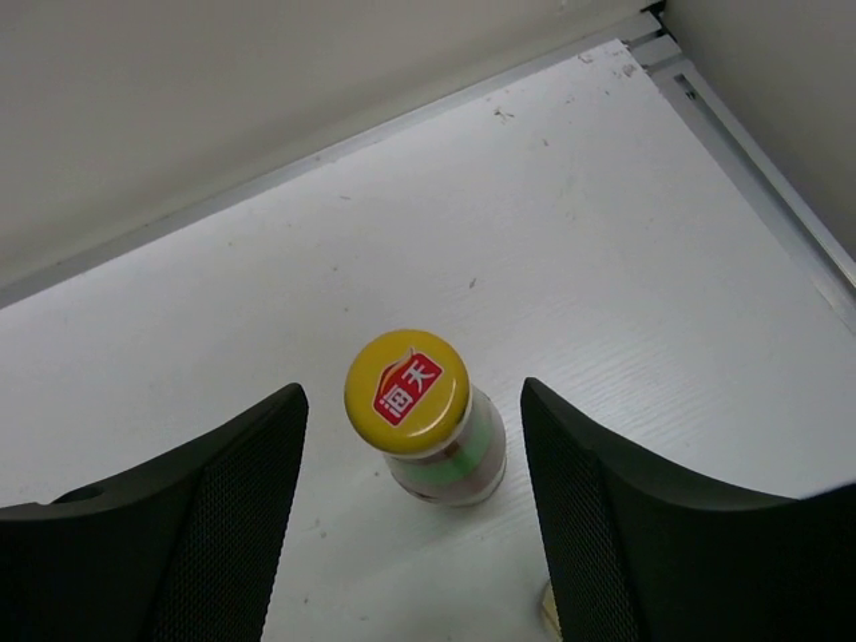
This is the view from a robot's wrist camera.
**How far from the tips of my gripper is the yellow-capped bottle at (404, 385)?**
Around 1.4cm.

